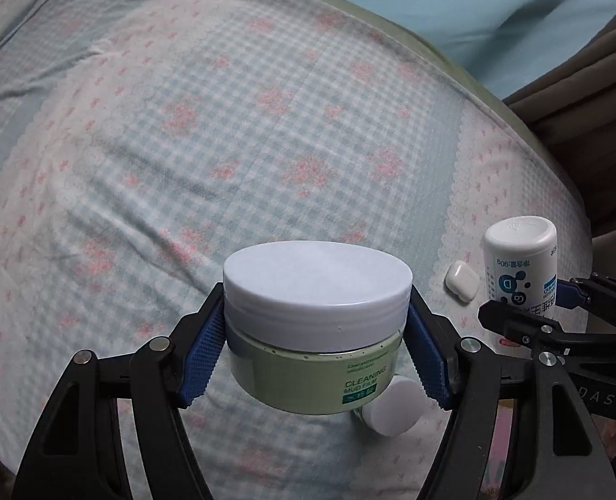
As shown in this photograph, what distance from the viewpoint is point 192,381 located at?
7.0 cm

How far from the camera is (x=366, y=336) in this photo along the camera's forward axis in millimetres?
76

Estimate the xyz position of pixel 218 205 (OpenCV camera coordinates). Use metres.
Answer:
(-0.095, -0.045, 0.289)

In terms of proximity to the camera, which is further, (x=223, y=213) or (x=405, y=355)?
(x=405, y=355)

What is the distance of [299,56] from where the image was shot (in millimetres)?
344

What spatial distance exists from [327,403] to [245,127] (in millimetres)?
308

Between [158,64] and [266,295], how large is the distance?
0.39 meters

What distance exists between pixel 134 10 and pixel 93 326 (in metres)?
0.48

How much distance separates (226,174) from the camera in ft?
0.97

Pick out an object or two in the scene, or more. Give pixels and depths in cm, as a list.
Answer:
- bed (176, 139): 28.6 cm

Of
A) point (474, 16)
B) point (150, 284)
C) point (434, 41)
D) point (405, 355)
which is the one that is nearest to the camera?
point (150, 284)

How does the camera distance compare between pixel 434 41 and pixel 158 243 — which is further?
pixel 434 41

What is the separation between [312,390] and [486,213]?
16.99 inches

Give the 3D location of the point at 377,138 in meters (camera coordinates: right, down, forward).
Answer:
(0.094, -0.148, 0.354)

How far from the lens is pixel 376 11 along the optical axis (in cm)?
56.4

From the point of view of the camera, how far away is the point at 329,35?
1.204 feet

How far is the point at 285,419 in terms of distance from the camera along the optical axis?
0.900 ft

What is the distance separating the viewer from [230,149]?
0.30m
